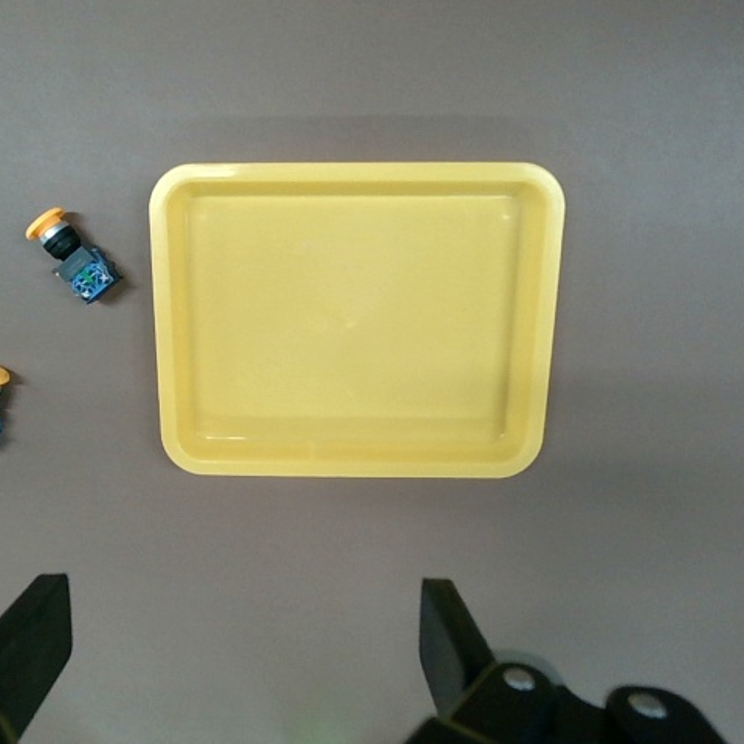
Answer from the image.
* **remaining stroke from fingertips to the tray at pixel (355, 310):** 0.370 meters
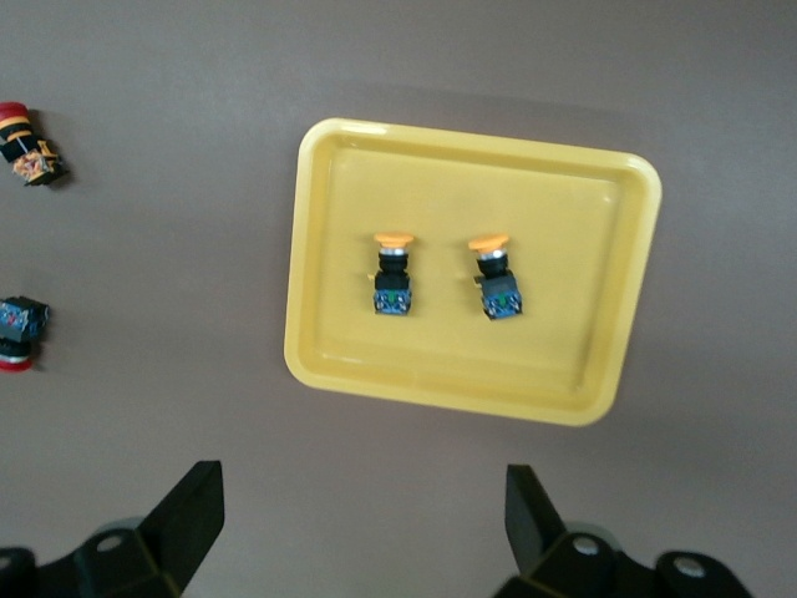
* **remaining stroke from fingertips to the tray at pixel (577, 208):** 0.313 meters
